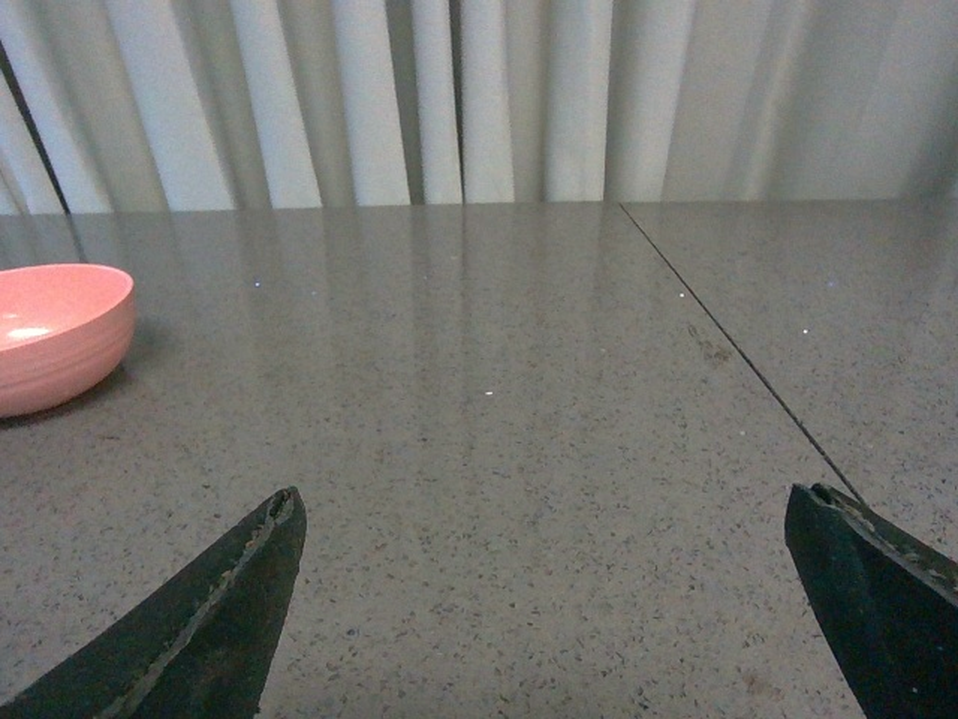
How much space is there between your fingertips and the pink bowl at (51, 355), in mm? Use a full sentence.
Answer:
Measured at the fingertips, my distance to the pink bowl at (51, 355) is 314 millimeters.
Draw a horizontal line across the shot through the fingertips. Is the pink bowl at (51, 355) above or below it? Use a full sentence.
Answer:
The pink bowl at (51, 355) appears above the fingertips in the shot.
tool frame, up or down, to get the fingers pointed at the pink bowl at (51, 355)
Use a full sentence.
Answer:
In the gripper's own frame, the vertical direction toward the pink bowl at (51, 355) is down.
